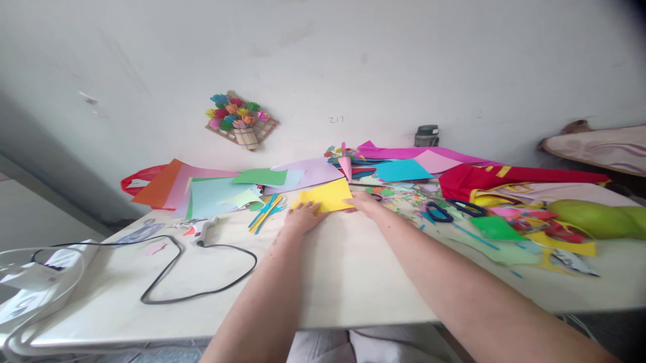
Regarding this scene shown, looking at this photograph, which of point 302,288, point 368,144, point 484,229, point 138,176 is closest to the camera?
point 302,288

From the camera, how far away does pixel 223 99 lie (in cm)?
56.9

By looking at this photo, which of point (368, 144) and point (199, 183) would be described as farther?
point (368, 144)

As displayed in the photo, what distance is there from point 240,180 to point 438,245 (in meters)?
0.649

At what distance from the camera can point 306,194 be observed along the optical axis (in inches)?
21.04

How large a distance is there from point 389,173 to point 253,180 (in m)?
0.517

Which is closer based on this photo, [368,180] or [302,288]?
[302,288]

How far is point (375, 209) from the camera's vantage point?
0.319 meters

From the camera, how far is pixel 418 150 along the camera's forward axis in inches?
24.98

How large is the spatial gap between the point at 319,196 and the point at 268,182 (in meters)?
0.235

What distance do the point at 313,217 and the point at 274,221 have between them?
124mm

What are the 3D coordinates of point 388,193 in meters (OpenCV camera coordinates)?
(0.209, 0.053, 0.468)

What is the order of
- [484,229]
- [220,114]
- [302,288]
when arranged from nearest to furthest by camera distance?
[302,288] → [484,229] → [220,114]

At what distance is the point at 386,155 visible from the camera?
0.668m

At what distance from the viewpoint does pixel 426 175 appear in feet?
1.653

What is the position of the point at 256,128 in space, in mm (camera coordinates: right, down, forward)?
(-266, -301, 690)

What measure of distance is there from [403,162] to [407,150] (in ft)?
0.380

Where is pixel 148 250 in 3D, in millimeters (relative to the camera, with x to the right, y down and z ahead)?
(-403, 224, 377)

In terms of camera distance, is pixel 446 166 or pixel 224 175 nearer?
pixel 446 166

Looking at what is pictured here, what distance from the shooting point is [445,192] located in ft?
1.371

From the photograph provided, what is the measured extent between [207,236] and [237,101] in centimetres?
62.2

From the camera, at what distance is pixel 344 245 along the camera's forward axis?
1.036 feet

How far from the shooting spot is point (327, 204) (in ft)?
1.469
